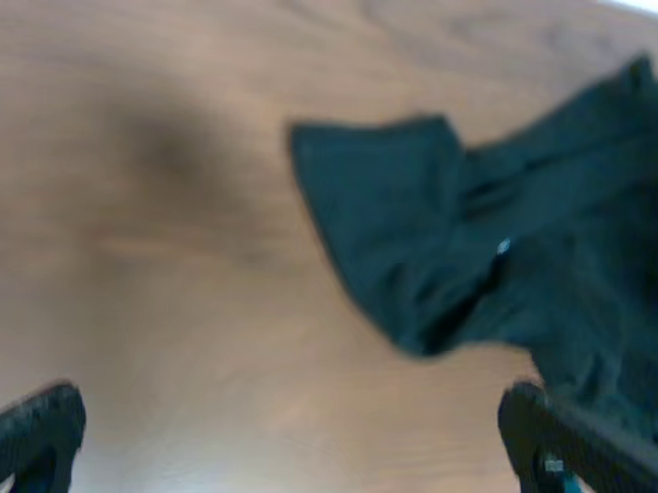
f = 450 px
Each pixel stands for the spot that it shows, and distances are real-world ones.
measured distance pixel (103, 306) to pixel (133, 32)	20.4 centimeters
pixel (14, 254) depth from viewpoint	24.5 centimeters
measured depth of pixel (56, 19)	29.5 centimeters
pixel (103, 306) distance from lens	25.8 centimeters
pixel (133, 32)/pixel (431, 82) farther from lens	pixel (431, 82)
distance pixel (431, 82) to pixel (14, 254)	36.9 centimeters
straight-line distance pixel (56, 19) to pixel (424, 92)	30.5 centimeters
